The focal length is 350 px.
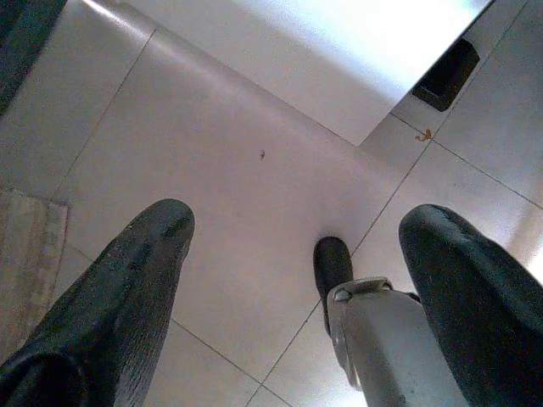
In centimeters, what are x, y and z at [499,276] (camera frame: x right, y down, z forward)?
(4.3, 1.5, 6.6)

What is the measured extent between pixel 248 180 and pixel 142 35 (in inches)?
14.85

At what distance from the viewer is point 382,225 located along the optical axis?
25.09 inches

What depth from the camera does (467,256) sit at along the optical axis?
7.2 centimetres

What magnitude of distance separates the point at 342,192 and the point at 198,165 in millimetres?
284

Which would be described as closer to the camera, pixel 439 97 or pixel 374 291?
pixel 374 291

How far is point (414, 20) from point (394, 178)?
1.428ft

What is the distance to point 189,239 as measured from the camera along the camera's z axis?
0.102 meters

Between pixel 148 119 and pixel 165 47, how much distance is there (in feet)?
0.493

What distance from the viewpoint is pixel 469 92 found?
626mm

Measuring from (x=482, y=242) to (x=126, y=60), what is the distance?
788 millimetres

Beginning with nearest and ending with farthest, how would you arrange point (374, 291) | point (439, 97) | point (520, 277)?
point (520, 277), point (374, 291), point (439, 97)

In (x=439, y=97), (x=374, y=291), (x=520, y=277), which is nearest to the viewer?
(x=520, y=277)

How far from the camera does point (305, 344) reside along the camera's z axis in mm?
648

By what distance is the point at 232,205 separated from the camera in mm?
668

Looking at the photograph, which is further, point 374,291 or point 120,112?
point 120,112

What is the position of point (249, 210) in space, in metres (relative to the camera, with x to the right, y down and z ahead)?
(-0.050, 0.017, 0.663)

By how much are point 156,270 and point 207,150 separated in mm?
623

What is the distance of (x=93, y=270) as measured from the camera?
6.7 cm

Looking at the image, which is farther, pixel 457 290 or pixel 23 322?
pixel 23 322

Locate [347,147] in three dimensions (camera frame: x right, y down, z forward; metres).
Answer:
(0.134, -0.103, 0.644)

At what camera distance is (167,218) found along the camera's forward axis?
0.090m

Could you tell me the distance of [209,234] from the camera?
2.204 ft
